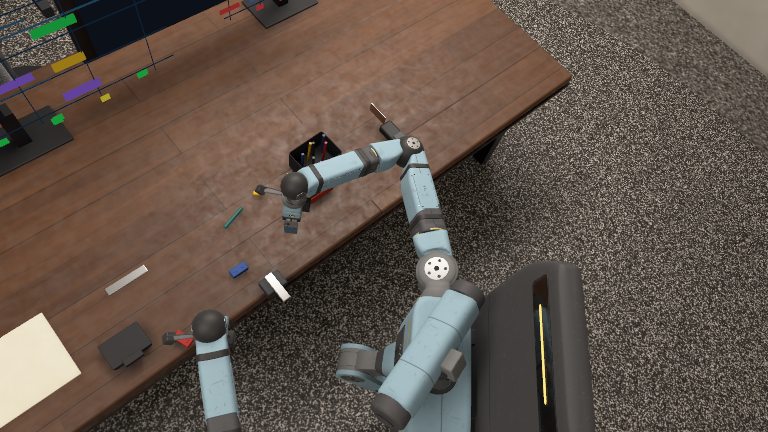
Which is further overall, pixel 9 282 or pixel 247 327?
pixel 247 327

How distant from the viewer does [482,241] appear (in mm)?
2952

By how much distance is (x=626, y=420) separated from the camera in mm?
2655

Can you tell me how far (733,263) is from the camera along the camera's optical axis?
10.271 ft

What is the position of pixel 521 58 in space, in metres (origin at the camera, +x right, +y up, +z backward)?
(0.616, 0.706, -2.548)

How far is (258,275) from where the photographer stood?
1925mm

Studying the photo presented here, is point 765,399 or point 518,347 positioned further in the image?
point 765,399

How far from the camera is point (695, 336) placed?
9.515 feet

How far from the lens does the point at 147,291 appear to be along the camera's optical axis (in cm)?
184.5

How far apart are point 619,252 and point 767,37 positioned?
1.94m

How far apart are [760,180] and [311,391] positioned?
9.567 feet

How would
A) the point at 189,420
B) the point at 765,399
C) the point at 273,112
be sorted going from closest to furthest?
1. the point at 273,112
2. the point at 189,420
3. the point at 765,399

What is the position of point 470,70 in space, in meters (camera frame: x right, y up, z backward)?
(0.376, 0.632, -2.470)

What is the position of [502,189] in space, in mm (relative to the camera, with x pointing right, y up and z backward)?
(649, 145, -3112)

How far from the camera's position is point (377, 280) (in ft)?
9.09

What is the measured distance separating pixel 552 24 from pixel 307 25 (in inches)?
78.08

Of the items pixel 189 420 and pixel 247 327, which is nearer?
pixel 189 420

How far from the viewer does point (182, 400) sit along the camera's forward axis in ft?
7.88

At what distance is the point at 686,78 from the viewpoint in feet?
12.16

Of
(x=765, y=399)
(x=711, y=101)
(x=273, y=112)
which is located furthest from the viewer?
(x=711, y=101)

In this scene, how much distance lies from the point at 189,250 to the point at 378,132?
84.5 cm

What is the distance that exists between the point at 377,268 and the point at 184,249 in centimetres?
109.4

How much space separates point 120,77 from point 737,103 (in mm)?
3626
